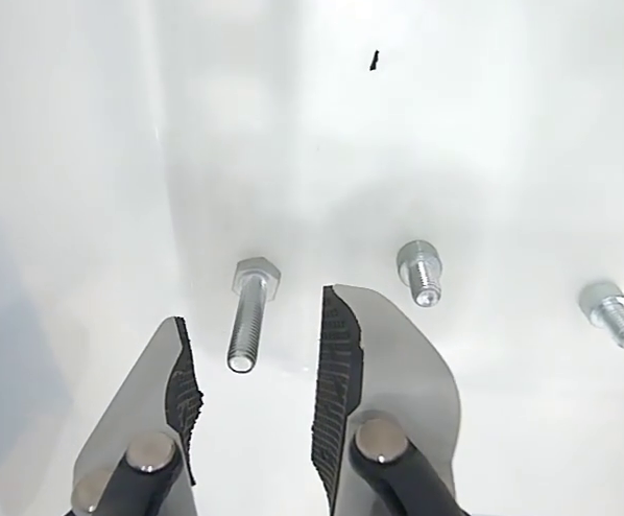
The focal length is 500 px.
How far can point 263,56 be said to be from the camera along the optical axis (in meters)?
0.127

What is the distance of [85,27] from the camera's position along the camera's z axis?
4.90 inches

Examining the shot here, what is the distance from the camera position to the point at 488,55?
124mm

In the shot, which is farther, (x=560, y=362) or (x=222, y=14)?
(x=560, y=362)

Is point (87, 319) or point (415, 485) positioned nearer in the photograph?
point (415, 485)

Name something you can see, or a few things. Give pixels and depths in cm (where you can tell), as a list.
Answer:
- tray (486,60): 12.5 cm
- long hex bolt (252,314)

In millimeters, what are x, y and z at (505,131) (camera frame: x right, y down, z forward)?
(48, -32, 133)

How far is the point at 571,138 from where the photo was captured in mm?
132

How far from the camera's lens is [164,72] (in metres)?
0.129

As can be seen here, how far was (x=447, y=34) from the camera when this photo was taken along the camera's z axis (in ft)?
0.401

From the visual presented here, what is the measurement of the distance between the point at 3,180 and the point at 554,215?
0.518 feet

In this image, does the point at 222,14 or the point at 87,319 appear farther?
the point at 87,319

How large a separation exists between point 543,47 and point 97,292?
146 millimetres

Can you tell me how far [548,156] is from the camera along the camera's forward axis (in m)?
0.135

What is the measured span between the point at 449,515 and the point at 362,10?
107 mm

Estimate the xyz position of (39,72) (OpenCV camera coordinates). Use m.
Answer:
(-0.070, -0.046, 0.130)

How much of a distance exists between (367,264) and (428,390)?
6.5 centimetres

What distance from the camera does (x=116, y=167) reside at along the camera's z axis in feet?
0.467
